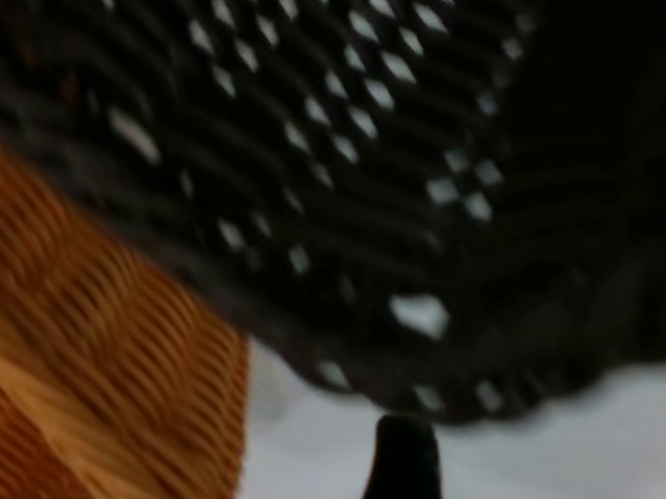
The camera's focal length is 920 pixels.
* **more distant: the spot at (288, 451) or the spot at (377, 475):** The spot at (288, 451)
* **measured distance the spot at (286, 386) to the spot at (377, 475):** 26.4 cm
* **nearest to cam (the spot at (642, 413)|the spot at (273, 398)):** The spot at (642, 413)
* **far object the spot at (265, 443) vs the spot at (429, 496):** The spot at (265, 443)
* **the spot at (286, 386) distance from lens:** 36.9 cm
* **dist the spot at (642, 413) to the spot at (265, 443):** 18.2 cm
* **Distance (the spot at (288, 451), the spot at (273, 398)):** 3.9 cm
